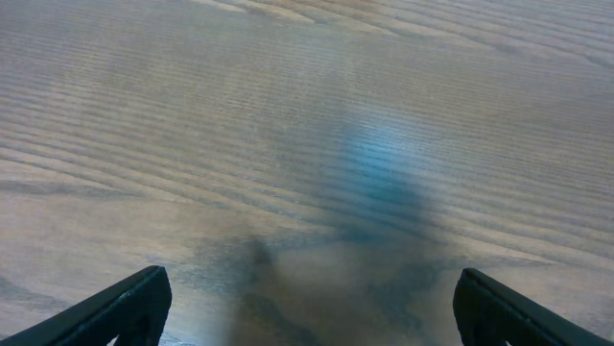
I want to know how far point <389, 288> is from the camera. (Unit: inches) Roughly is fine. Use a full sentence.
The camera is separated from point <389, 288> by 7 inches.
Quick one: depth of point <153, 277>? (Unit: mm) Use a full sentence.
The distance between the lens and point <153, 277> is 87 millimetres.
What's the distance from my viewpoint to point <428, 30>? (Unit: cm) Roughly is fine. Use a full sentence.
Point <428, 30> sits 27 centimetres from the camera.
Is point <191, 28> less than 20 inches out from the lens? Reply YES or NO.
YES
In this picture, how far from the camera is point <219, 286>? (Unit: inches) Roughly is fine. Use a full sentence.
In this image, the depth of point <219, 286> is roughly 7 inches.
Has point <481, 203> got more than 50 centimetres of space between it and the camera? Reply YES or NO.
NO
